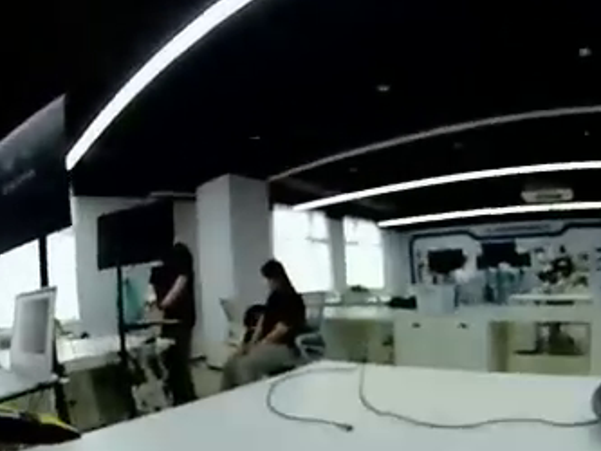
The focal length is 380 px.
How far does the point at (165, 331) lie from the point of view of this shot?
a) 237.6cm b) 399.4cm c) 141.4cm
a)
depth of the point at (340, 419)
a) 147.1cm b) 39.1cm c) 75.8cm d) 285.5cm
c)
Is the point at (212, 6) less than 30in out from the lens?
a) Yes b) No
b)
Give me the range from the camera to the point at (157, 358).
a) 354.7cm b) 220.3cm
b)
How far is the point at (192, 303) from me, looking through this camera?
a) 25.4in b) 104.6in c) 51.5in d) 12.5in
b)
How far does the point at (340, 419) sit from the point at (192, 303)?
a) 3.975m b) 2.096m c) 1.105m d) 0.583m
b)
